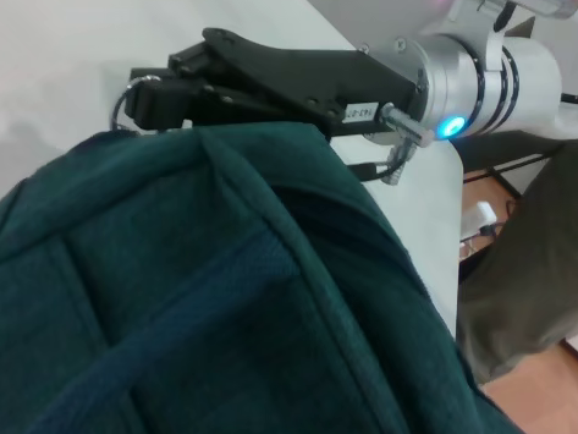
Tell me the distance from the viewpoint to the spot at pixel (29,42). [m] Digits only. 0.423
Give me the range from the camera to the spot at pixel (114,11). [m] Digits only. 0.491
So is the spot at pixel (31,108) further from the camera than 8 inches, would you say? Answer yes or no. Yes
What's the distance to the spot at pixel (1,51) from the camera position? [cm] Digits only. 40.5
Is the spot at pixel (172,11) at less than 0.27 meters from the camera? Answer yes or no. No
